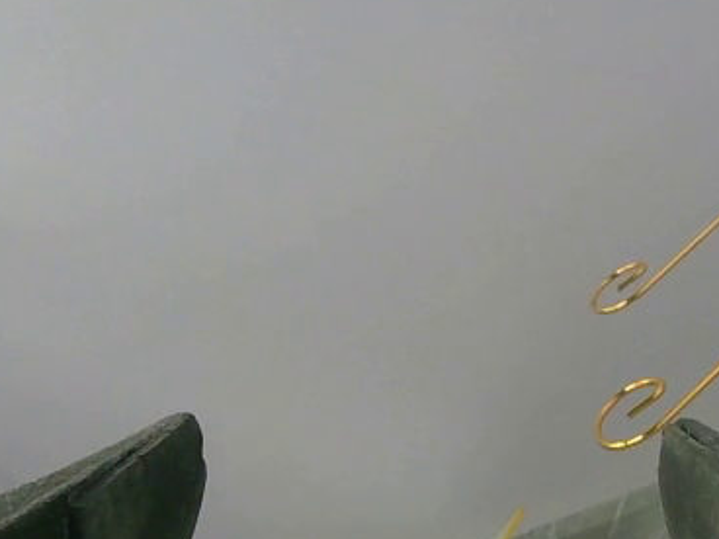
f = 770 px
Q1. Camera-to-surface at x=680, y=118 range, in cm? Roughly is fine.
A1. Estimated at 60 cm.

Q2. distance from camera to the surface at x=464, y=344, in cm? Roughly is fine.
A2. 75 cm.

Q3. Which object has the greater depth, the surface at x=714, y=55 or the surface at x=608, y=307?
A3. The surface at x=608, y=307 is the more distant one.

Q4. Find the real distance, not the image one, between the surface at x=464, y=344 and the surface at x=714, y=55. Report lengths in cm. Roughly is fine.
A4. Straight line: 34 cm.

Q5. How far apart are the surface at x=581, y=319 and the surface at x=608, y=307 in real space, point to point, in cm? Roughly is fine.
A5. About 3 cm apart.

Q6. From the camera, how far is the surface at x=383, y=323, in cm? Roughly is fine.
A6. Depth: 77 cm.

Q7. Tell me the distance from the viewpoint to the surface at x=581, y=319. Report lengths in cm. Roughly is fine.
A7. Somewhere near 71 cm.

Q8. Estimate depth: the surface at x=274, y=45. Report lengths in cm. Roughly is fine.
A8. I'd say 67 cm.

